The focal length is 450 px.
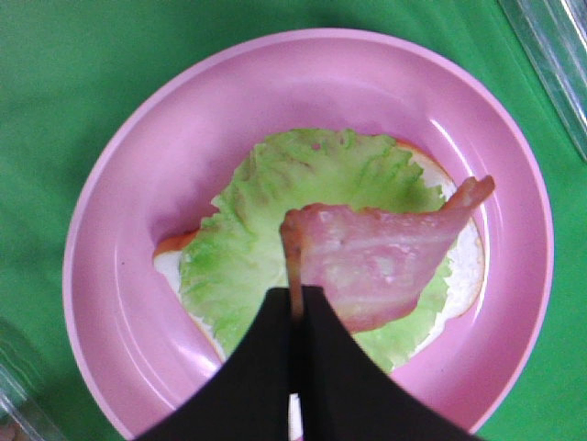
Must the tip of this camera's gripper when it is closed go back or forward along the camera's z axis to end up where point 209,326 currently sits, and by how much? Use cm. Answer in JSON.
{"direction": "forward", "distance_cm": 7.2}

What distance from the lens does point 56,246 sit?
0.660 ft

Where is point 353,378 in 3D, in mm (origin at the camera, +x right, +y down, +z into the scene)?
(10, 30, 76)

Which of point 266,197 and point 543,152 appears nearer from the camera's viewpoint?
point 266,197

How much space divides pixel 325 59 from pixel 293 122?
3.1 cm

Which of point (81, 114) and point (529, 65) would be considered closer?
point (81, 114)

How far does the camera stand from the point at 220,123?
7.69 inches

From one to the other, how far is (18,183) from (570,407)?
12.26 inches

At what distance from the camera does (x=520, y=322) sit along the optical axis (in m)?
0.218

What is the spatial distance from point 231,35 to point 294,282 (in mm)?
129

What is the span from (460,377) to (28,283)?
0.683 ft

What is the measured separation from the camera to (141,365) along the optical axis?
19.9cm

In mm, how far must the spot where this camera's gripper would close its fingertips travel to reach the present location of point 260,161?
81

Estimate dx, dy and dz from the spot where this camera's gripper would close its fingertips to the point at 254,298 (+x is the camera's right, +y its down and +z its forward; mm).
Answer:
(-16, 10, 71)

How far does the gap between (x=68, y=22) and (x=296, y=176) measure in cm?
11.4

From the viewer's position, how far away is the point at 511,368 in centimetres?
21.7

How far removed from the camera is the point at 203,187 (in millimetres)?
201

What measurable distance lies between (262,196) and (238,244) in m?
0.023

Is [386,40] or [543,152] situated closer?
[386,40]

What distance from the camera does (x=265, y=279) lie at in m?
0.191

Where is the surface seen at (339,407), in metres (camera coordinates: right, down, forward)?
(0.007, 0.030, 0.067)

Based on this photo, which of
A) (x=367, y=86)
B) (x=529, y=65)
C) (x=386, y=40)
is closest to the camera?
(x=386, y=40)

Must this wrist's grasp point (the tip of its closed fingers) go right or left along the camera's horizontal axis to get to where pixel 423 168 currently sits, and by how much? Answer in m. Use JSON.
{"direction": "right", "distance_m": 0.058}

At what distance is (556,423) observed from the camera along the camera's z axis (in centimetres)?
26.2

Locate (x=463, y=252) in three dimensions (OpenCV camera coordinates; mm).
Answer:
(78, 24, 207)

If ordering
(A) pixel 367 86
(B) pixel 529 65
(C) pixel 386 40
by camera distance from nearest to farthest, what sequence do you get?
(C) pixel 386 40 < (A) pixel 367 86 < (B) pixel 529 65

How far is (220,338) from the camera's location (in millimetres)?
192
